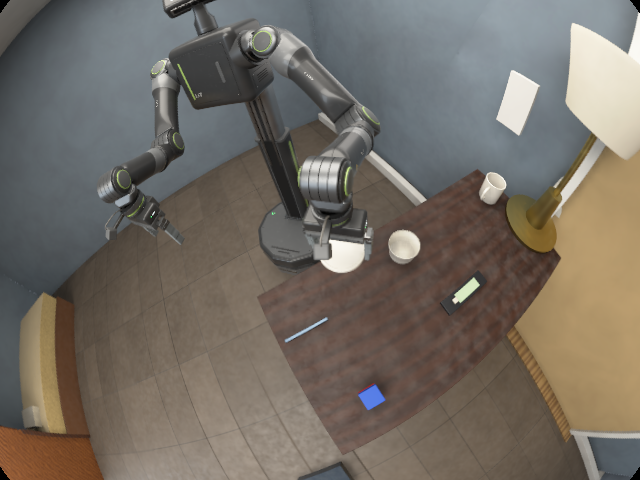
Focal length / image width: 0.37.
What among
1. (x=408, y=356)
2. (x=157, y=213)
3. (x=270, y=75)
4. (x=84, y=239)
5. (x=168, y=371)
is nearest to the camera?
(x=157, y=213)

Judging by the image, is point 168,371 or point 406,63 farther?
point 168,371

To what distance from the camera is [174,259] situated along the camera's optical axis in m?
1.896

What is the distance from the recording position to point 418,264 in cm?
69.2

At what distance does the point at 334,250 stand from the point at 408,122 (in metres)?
1.500

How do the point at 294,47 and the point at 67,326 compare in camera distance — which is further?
the point at 67,326

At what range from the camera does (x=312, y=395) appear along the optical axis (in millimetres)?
543

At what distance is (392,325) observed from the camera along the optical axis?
613 mm

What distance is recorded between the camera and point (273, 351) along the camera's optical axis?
55.27 inches

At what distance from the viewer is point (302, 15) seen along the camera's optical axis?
61.27 inches

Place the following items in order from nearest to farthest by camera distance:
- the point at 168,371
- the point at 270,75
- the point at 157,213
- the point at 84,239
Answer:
1. the point at 157,213
2. the point at 270,75
3. the point at 168,371
4. the point at 84,239

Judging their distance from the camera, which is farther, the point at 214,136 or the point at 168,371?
the point at 214,136

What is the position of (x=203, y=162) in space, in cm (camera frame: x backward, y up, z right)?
(-234.3, 87.2, -131.1)

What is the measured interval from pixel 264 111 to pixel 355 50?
1306 mm

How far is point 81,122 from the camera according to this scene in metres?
1.179

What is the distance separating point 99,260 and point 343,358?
3.258 meters

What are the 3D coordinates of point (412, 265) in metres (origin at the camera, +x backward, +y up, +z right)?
(-0.694, -0.079, 0.287)

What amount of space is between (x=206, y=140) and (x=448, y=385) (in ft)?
8.909

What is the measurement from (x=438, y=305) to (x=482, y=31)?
48.92 inches

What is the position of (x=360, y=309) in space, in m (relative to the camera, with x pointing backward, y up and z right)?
(-0.651, -0.199, 0.116)

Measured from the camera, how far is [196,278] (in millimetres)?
1762

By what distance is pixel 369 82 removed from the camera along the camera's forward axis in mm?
1636

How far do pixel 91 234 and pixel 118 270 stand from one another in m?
0.762
